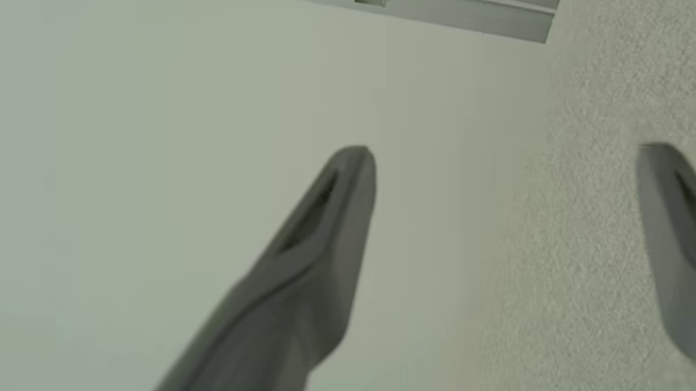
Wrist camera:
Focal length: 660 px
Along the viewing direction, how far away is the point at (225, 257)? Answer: 101.8 centimeters
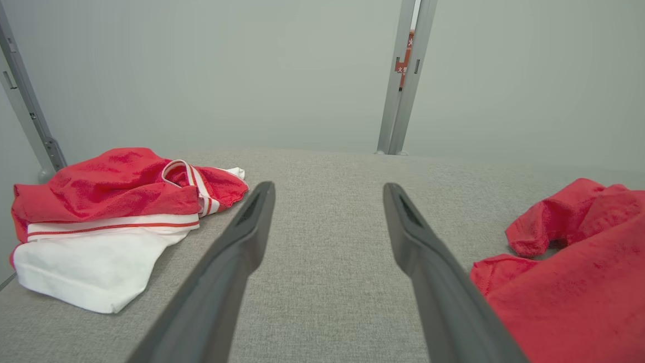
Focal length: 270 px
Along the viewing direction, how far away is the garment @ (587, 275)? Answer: 20.2 centimeters
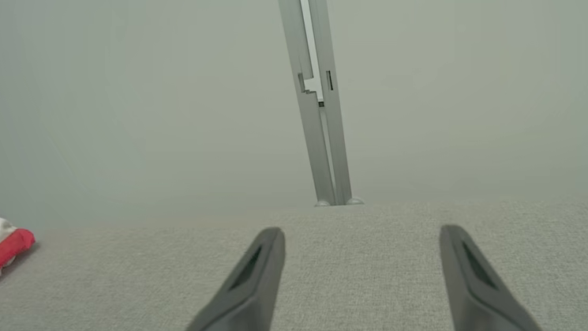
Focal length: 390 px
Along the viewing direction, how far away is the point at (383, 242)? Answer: 37.8 centimeters
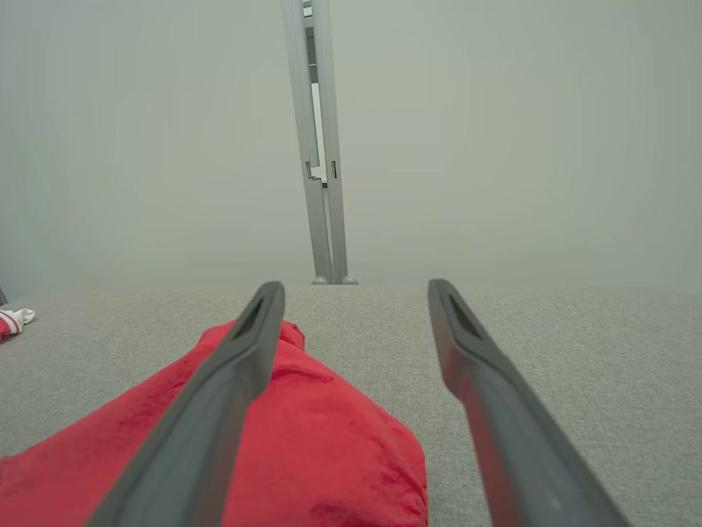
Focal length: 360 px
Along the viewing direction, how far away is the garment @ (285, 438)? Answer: 18.5 centimeters
